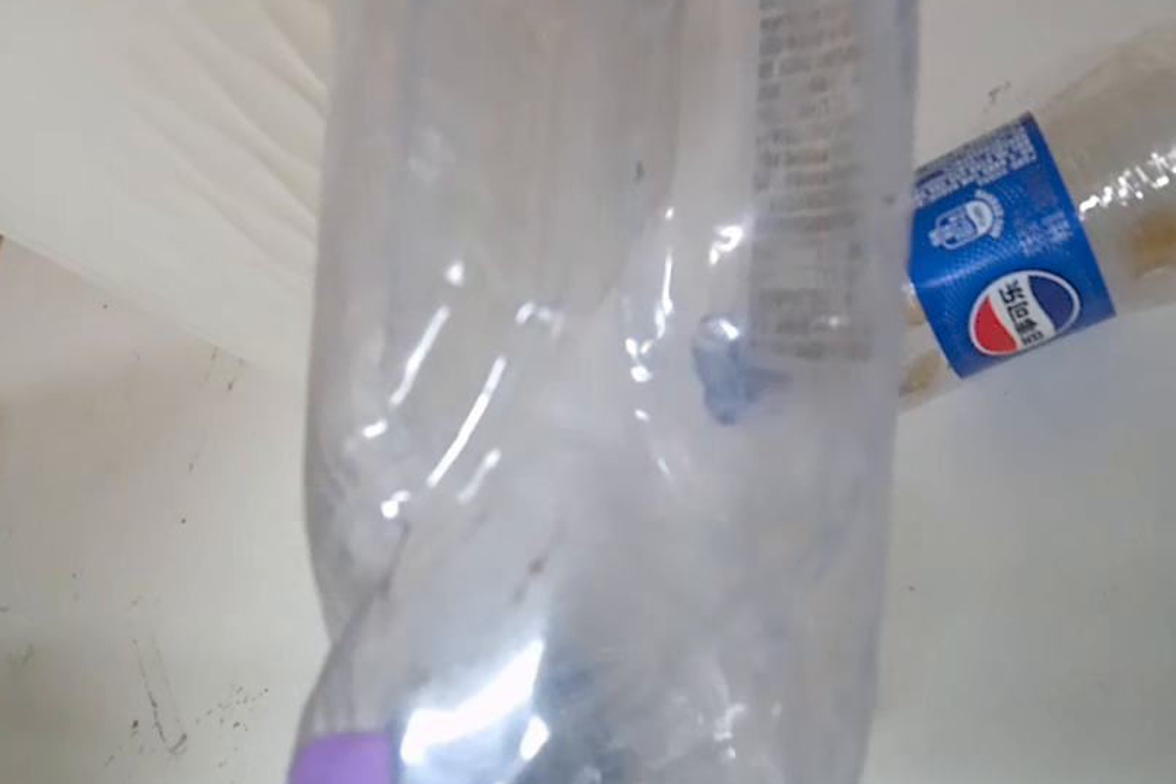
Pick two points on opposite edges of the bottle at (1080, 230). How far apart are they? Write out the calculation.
Real size ≈ 5.2 cm
Edges: (1036, 113), (1113, 315)
Apparent size = √((1113 - 1036)² + (315 - 113)²) = 216 px
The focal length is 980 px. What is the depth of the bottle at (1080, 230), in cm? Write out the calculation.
Distance from the camera = focal length × real size / apparent size = 980 × 5.2 / 216 = 23.6 cm
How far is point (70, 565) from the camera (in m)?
0.526
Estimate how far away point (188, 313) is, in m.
0.339
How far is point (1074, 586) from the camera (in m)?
0.261
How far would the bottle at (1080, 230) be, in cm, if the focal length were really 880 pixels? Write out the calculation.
Distance from the camera = focal length × real size / apparent size = 880 × 5.2 / 216 = 21.2 cm
